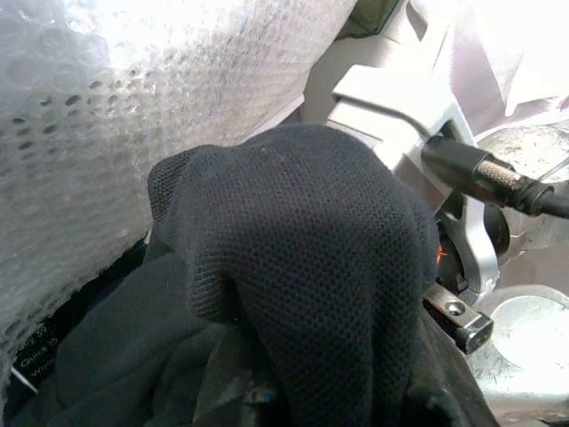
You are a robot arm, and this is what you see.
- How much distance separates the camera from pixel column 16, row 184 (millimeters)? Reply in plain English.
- The z-distance from the camera to pixel column 16, row 184 is 113 mm.
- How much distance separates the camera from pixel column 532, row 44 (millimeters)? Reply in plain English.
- The z-distance from the camera to pixel column 532, row 44 is 295 mm.
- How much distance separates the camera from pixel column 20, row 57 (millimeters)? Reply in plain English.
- The z-distance from the camera to pixel column 20, row 57 is 86 mm.
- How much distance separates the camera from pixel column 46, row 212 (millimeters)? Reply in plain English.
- The z-distance from the camera to pixel column 46, row 212 is 132 mm.
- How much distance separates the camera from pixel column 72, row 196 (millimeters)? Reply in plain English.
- The z-distance from the camera to pixel column 72, row 196 is 137 mm.
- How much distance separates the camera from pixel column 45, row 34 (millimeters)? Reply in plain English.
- The z-distance from the camera to pixel column 45, row 34 is 87 mm.
